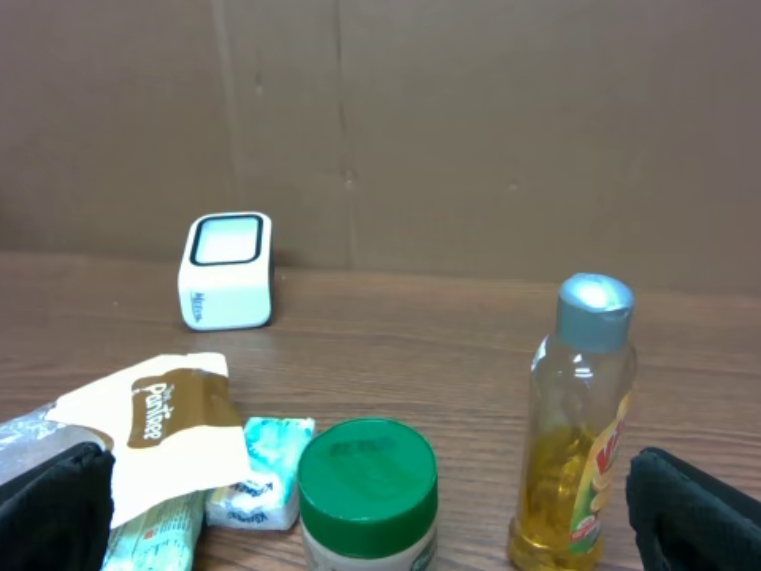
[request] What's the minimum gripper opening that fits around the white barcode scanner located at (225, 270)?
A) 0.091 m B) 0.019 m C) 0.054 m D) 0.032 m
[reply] A
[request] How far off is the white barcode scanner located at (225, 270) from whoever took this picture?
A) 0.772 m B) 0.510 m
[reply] B
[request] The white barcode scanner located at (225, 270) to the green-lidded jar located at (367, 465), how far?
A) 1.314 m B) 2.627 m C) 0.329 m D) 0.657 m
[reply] C
